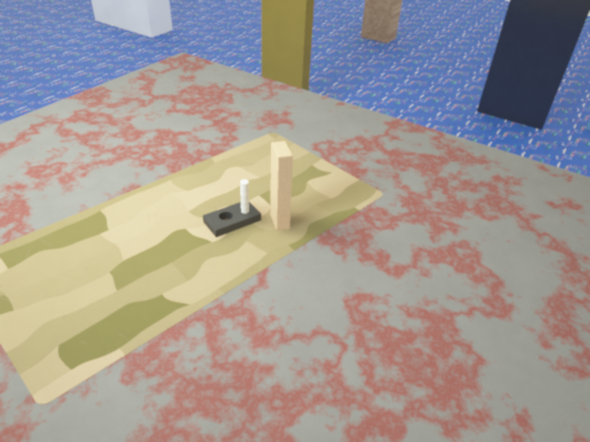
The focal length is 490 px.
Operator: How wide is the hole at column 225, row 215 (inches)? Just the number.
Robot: 0.9
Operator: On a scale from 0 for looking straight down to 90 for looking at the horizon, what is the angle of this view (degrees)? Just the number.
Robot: 51
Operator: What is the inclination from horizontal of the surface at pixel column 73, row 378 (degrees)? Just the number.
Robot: 0
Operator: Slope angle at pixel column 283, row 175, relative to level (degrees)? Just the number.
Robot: 90
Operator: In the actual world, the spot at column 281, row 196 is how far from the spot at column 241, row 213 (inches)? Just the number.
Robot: 3.3
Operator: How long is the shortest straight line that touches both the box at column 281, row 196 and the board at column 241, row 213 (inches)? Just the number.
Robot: 0.7
